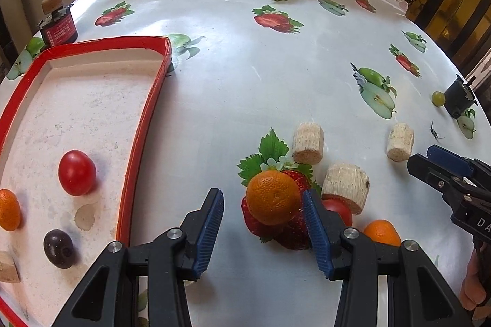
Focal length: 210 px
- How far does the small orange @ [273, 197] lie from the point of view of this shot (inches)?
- around 4.7 in
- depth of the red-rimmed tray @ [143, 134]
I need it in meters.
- around 0.133 m
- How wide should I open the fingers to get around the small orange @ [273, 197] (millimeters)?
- around 33 mm
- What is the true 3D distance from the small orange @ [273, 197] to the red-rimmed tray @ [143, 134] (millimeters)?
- around 99 mm
